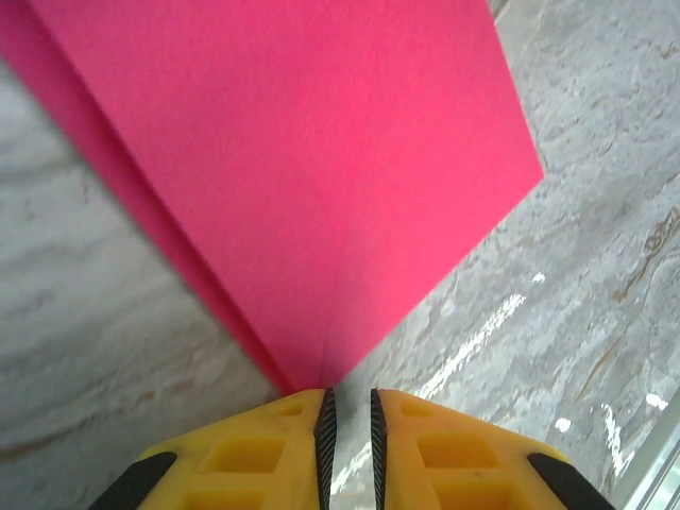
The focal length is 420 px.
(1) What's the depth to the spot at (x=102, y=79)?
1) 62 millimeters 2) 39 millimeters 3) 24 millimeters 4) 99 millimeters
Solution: 1
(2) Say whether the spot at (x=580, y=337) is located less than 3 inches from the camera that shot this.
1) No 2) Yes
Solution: 1
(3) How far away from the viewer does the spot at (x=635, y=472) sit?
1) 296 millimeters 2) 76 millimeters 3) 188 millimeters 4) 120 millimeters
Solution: 3
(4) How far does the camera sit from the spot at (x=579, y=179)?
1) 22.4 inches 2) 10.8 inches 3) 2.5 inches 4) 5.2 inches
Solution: 4
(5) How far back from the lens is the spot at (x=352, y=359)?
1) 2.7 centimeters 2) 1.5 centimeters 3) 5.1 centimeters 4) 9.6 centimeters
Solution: 4
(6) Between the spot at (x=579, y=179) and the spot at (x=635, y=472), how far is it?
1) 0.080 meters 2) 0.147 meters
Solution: 2
